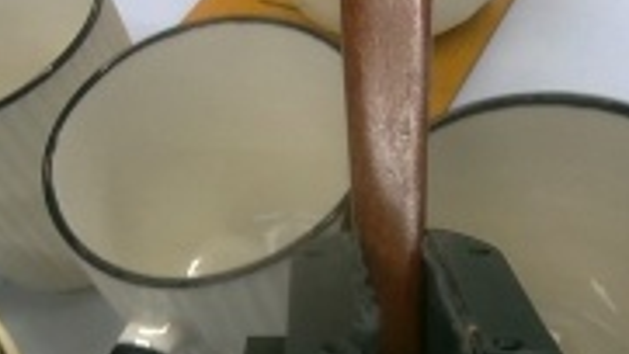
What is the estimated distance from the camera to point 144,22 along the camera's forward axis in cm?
38.0

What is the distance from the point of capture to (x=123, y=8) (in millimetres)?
390

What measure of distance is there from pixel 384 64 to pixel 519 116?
0.092m

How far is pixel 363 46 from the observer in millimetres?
97

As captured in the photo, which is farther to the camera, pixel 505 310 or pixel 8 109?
pixel 8 109

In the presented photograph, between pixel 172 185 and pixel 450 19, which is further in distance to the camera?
pixel 450 19

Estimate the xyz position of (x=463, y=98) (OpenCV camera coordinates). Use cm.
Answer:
(6.2, -3.2, 31.3)

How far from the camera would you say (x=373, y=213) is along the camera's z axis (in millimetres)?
98

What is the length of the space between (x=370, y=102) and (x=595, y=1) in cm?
27.4

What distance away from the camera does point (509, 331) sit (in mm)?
77

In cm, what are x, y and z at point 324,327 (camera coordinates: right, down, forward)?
(0.1, 1.6, 8.0)

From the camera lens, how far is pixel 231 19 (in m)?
0.217

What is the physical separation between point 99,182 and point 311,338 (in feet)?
0.484

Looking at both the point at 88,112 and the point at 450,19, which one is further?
the point at 450,19

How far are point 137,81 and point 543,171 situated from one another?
0.115 m

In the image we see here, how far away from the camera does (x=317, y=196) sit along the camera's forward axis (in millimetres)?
255

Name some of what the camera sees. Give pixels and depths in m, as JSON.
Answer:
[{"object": "dark wooden spoon", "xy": [387, 46], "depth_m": 0.097}]

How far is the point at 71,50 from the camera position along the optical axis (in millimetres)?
220
